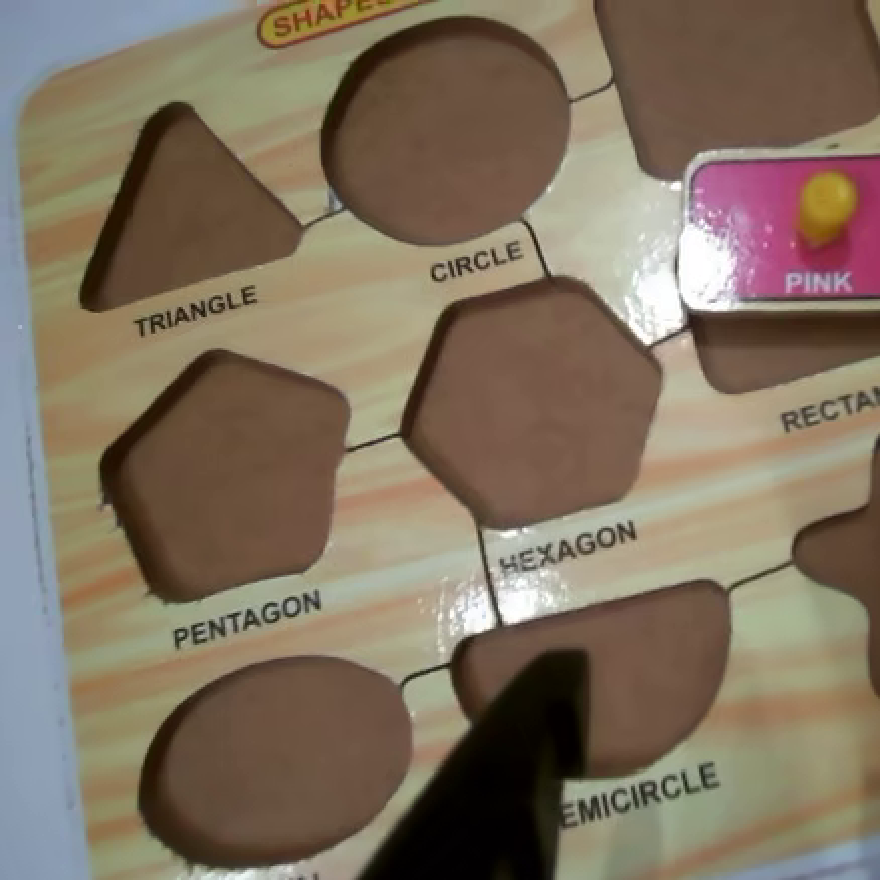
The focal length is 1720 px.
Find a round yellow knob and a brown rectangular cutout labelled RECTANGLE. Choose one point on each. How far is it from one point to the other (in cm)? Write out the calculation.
Round yellow knob: pixel (822, 232), depth: about 43.2 cm
Brown rectangular cutout labelled RECTANGLE: pixel (834, 352), depth: about 43.8 cm
Offset across the image: about 3.0 cm
Depth offset = 43.8 - 43.2 = 0.6 cm
Straight-line distance = sqrt(offset across the image^2 + depth offset^2) = sqrt(3.0^2 + 0.6^2) = 3.1 cm
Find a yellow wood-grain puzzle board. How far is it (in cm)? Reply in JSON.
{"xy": [382, 394], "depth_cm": 45.8}
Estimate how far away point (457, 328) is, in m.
0.460
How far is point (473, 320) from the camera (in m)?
0.460
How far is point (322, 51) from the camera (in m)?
0.501
